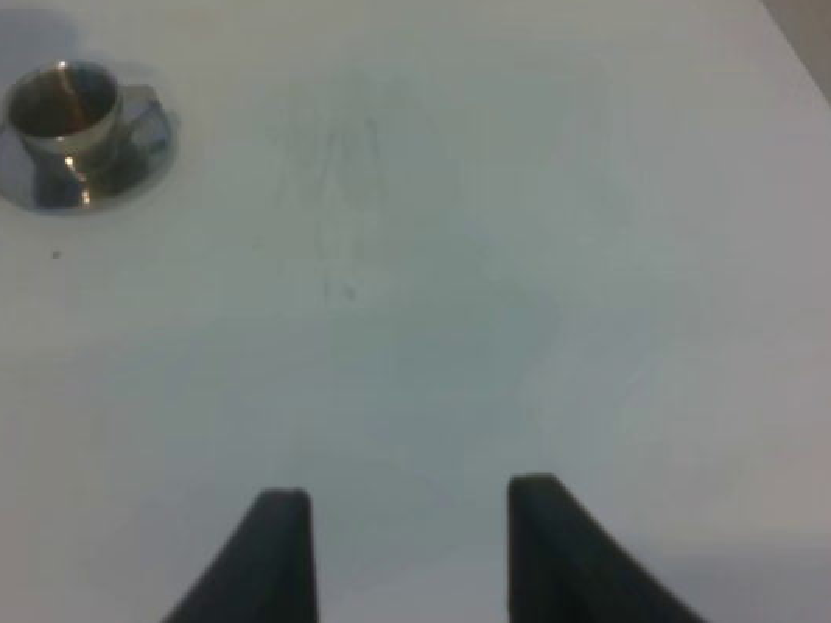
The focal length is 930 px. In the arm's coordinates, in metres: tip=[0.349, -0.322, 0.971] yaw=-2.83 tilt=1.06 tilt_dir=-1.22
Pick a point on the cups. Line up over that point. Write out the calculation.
Cups: pixel (66, 103)
Where the gripper would land: below the image
Error right in the image: about -0.172 m
Error up in the image: about 0.328 m
Image right, in the arm's axes = (cos(yaw), sin(yaw)) = (cos(-2.83), sin(-2.83)) = (-0.952, -0.307)
Image up, in the arm's axes = (-sin(yaw), cos(yaw)) = (0.307, -0.952)
Move = error right * image right + error up * image up = -0.172 * (-0.952, -0.307) + 0.328 * (0.307, -0.952) = (0.264, -0.259) m
Target = tip + move = (0.349, -0.322) + (0.264, -0.259) = (0.613, -0.581) m
Distance to move = sqrt(0.264^2 + (-0.259)^2) = 0.370 m
Lined up before the move (within 0.02 m)? 0.370 >= 0.02, so no
